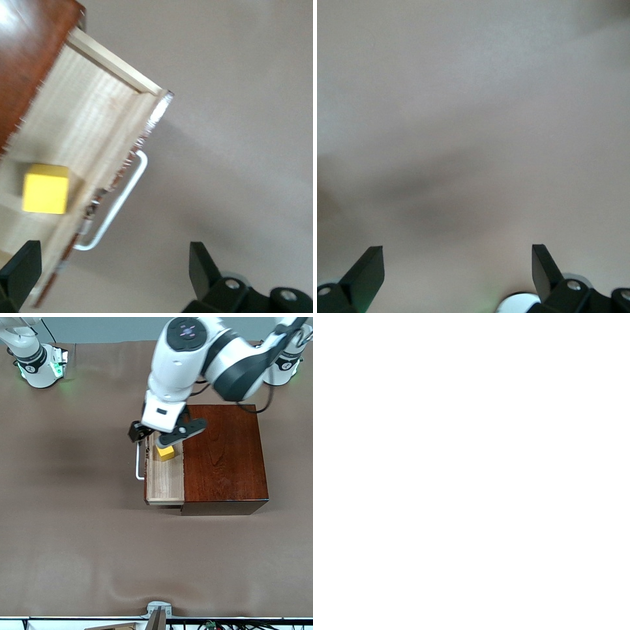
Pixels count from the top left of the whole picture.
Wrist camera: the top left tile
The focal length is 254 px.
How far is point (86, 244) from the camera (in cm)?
52.5
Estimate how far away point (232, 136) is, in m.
0.53
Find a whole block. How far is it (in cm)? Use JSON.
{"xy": [46, 189], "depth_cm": 32.4}
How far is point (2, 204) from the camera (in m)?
0.36
